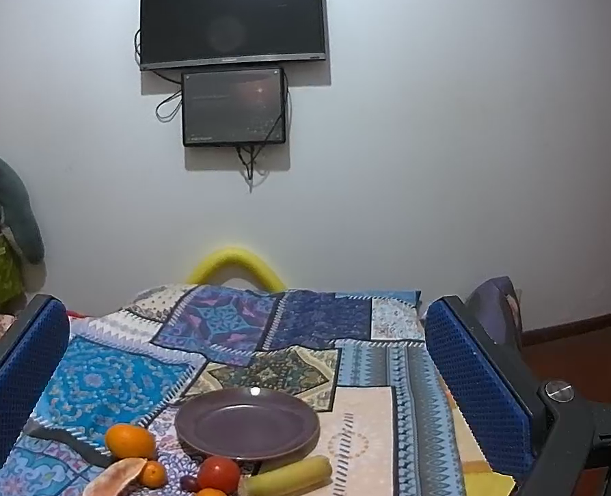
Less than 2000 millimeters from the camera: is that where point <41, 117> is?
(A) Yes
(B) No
A
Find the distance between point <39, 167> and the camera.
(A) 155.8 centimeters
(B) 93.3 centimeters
A
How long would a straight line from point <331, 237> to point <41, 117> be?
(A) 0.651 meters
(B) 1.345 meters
B
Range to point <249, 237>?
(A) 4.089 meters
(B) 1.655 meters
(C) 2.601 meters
B
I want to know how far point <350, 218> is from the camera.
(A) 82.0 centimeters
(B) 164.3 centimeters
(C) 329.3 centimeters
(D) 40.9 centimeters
B
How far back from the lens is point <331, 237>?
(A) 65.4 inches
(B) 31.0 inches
A
